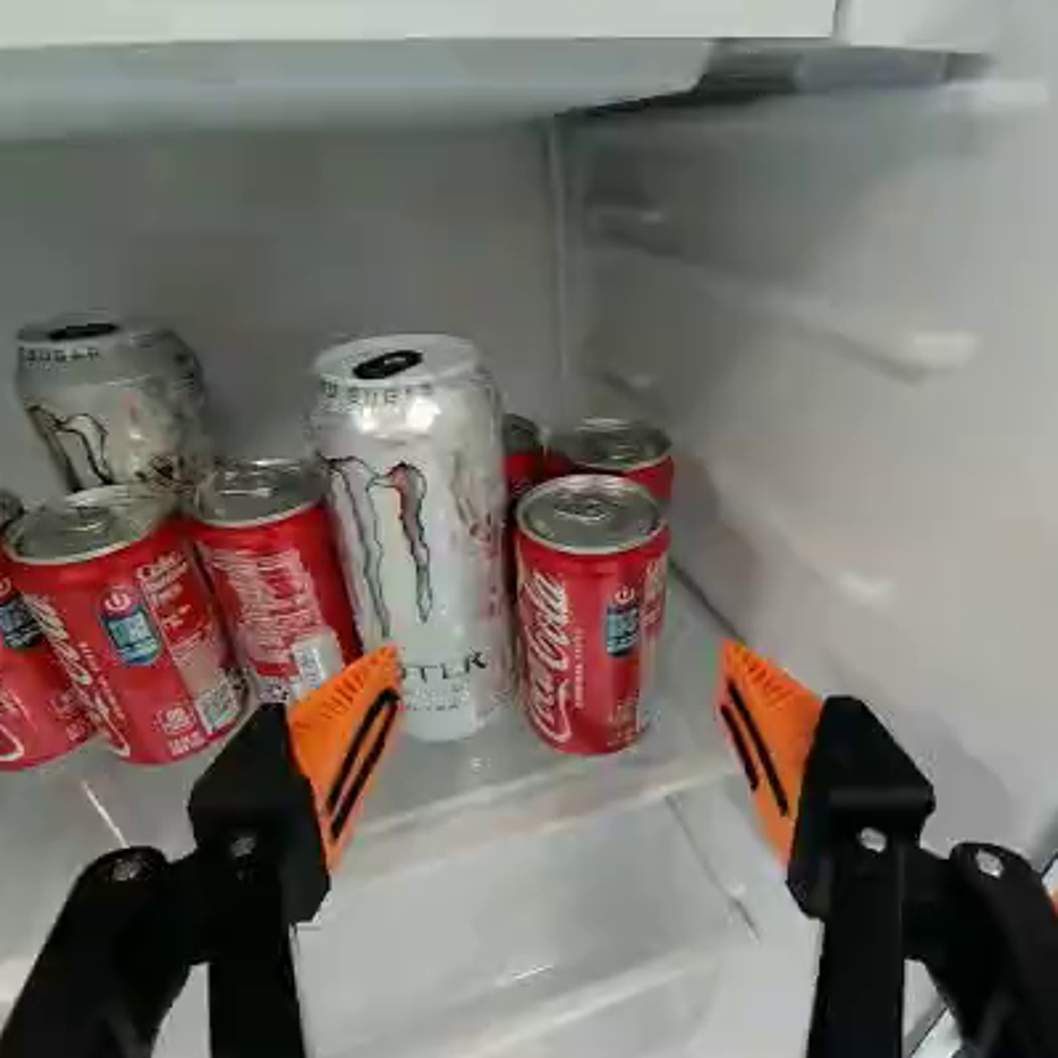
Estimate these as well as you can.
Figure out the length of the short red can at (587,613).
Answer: I make the short red can at (587,613) about 0.113 metres.
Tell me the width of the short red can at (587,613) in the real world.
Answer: Best guess: 0.053 metres.
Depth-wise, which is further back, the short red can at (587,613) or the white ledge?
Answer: The short red can lies farther out.
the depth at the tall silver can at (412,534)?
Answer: About 0.214 metres.
